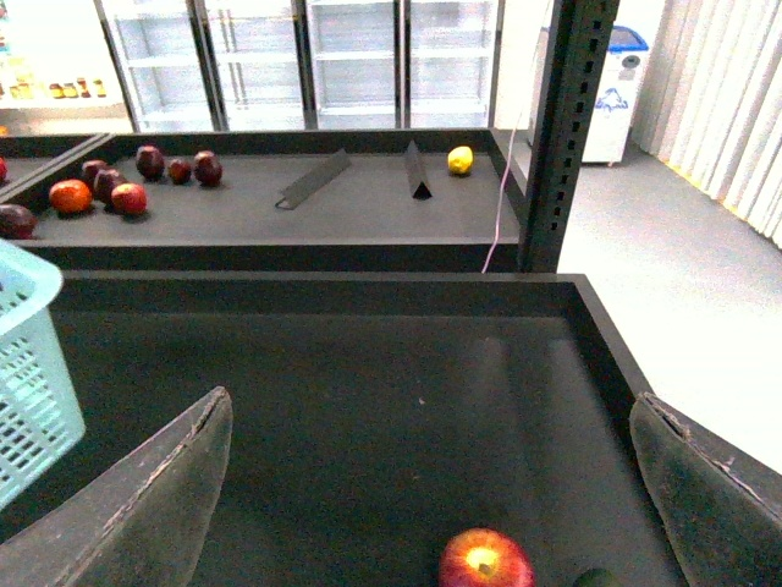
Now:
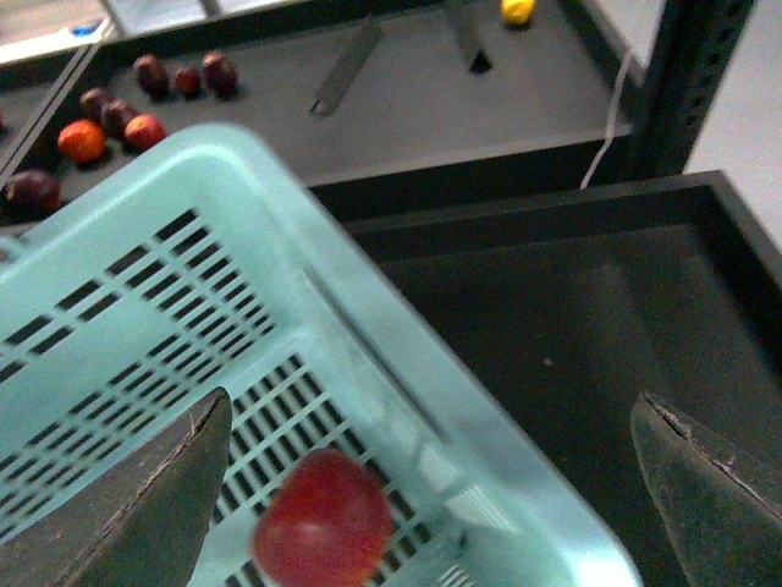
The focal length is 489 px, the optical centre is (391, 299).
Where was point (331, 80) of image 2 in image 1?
[299, 186]
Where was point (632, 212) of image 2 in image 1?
[514, 298]
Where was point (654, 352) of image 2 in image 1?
[515, 403]
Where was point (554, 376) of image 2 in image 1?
[425, 411]
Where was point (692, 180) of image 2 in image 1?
[560, 278]
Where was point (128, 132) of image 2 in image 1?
[114, 194]
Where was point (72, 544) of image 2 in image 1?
on the gripper
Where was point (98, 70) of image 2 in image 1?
[106, 152]
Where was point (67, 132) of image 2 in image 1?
[61, 185]
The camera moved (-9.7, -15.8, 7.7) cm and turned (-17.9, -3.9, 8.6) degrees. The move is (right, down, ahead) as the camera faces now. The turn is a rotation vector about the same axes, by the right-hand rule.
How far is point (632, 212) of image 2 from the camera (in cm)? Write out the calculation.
Match in image 1: (514, 298)
Lens distortion: small
Corrected for the turn = (514, 298) rotated by (17.9, 3.9, -8.6) degrees = (545, 116)
Shift in y = 116 - 212 = -96 px
Pixels from centre = 116 - 299 = -183 px
Depth = (focal length · move down - pixels from centre · move ahead) / shift = (489 · (-15.8) - (-183) · 7.7) / (-96) = (-7726.2 - (-1409.1)) / (-96) = -6317.1 / (-96) = 65.8 cm
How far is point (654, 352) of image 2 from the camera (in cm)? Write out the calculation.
Match in image 1: (515, 403)
Lens distortion: small
Corrected for the turn = (515, 403) rotated by (17.9, 3.9, -8.6) degrees = (552, 227)
Shift in y = 227 - 352 = -125 px
Pixels from centre = 227 - 299 = -72 px
Depth = (focal length · move down - pixels from centre · move ahead) / shift = (489 · (-15.8) - (-72) · 7.7) / (-125) = (-7726.2 - (-554.4)) / (-125) = -7171.8 / (-125) = 57.4 cm
